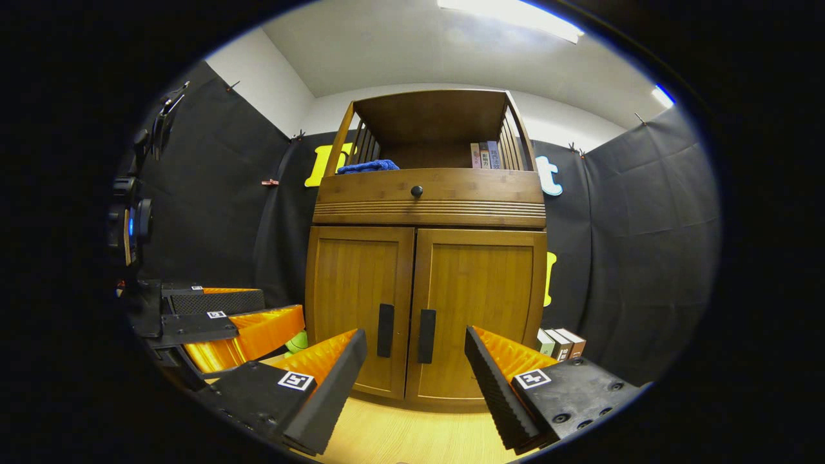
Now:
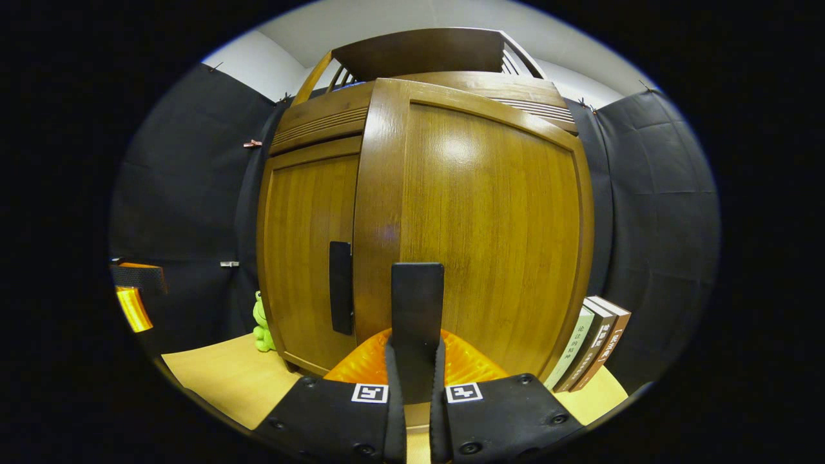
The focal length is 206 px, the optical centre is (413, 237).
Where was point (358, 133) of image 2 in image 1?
[394, 225]
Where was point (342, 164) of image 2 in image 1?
[382, 247]
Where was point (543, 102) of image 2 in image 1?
[526, 203]
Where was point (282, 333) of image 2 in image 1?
hidden
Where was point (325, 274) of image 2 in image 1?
[368, 320]
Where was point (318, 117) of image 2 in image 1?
[358, 199]
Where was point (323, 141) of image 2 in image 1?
[365, 224]
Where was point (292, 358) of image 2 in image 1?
hidden
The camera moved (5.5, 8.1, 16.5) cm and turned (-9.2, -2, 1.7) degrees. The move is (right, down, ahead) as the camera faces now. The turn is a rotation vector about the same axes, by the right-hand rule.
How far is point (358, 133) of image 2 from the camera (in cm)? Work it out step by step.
In image 1: (394, 225)
Lens distortion: too large to triangulate
Estimated depth ≈ 27.4 cm
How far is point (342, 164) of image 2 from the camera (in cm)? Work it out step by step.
In image 1: (382, 247)
Lens distortion: too large to triangulate
Estimated depth ≈ 28.2 cm
